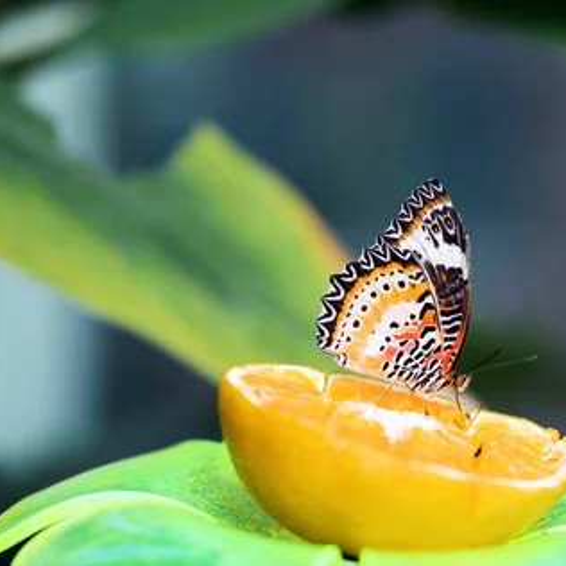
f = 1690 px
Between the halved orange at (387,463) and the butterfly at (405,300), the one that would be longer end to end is the halved orange.
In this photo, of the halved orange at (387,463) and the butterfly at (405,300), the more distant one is the butterfly.
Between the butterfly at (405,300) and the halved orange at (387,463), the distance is 7.2 cm.
